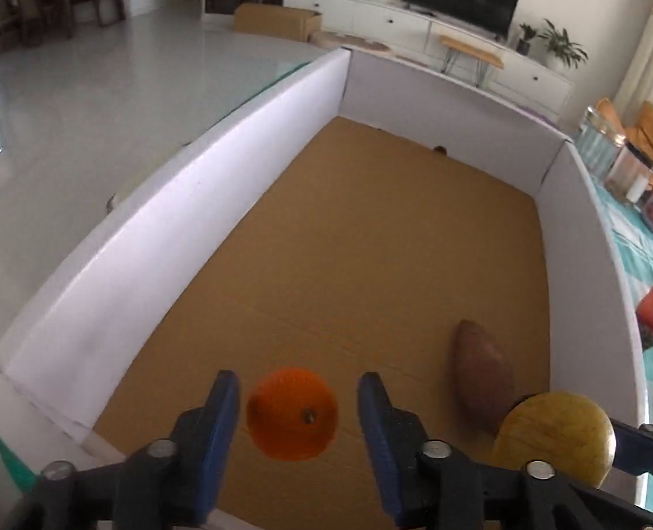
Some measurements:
| the point at (89, 124) range from camera | 1439 mm. |
| the point at (87, 244) distance from viewpoint | 138 mm. |
| the point at (420, 141) depth (from camera) | 424 mm. |
| distance from camera to the point at (501, 259) | 317 mm. |
| larger camera distance the point at (405, 202) or the point at (133, 303) | The point at (405, 202). |
| camera range to the point at (568, 449) | 92 mm. |
| Euclidean the point at (501, 259)–the point at (133, 303) | 310 mm. |
